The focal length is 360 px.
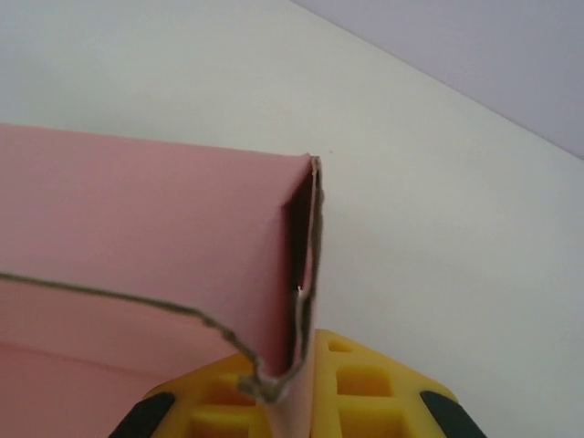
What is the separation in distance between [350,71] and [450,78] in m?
0.130

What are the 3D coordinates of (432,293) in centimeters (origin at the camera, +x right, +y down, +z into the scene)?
(12.1, 6.5, 30.9)

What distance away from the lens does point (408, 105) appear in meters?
0.440

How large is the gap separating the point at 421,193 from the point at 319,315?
0.175 metres

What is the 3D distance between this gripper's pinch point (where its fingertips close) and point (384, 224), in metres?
0.258

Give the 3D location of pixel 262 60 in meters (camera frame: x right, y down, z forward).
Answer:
(-0.037, -0.187, 0.421)

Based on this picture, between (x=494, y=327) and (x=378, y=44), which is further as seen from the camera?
(x=378, y=44)

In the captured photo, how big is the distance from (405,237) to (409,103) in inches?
7.78

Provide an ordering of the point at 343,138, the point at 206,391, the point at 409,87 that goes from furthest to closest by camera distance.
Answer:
the point at 409,87, the point at 343,138, the point at 206,391

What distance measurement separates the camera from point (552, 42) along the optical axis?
377mm

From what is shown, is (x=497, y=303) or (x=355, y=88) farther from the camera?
(x=355, y=88)

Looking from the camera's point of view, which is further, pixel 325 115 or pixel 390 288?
pixel 325 115

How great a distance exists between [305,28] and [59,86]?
304mm

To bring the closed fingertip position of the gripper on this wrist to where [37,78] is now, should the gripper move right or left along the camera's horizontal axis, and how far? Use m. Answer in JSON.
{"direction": "left", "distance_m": 0.244}

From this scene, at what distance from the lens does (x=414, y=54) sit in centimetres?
45.5

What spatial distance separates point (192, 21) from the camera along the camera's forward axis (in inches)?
16.93

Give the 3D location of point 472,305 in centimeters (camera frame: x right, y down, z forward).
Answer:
(15.7, 7.7, 31.2)

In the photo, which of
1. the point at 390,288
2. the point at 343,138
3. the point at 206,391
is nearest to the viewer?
the point at 206,391

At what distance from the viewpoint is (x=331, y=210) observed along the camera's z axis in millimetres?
332

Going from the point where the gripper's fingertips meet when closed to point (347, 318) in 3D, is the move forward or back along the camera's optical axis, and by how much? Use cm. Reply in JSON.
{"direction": "forward", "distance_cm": 18.7}

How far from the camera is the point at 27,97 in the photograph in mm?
321

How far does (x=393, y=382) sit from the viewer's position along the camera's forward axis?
0.066 m

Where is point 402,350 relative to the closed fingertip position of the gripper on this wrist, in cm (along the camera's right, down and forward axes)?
(8.4, 6.8, 18.3)

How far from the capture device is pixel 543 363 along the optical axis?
0.977 feet

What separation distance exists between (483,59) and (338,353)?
0.460 meters

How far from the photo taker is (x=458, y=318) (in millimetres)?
303

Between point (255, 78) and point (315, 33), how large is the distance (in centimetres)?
13.5
